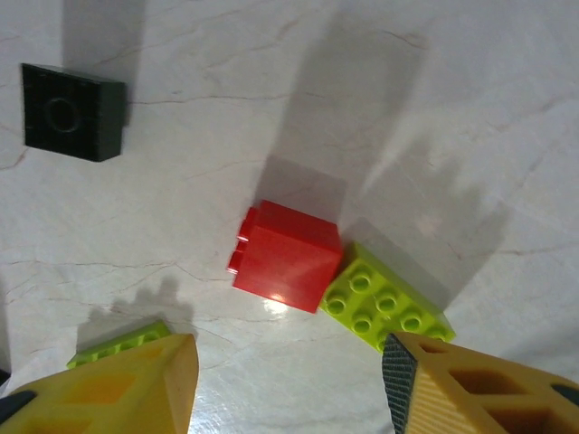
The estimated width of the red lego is 42 mm.
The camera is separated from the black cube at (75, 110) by 138 mm.
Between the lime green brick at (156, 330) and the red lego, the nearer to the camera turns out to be the red lego.
